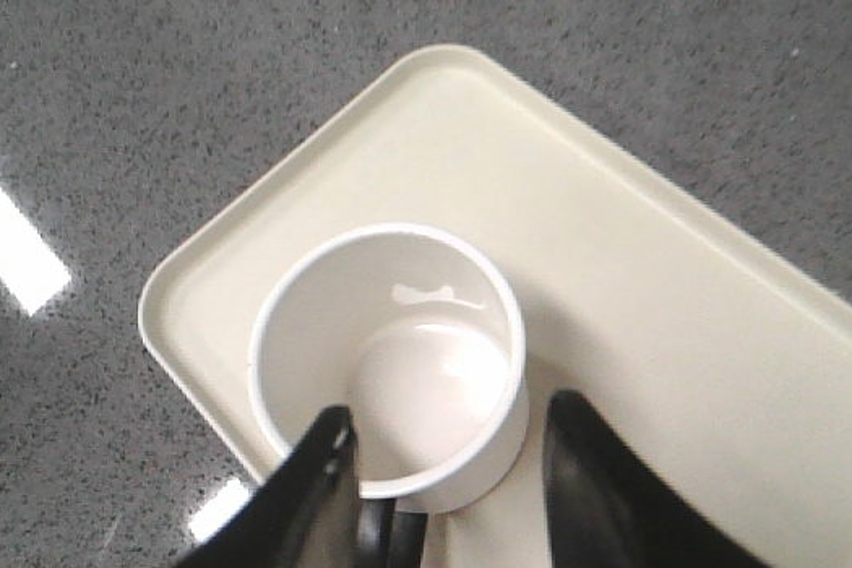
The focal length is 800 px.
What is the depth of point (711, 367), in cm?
33.1
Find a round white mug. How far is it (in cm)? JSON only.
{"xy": [395, 323], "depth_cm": 34.5}
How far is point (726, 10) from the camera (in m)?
0.416
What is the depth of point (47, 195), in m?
0.431
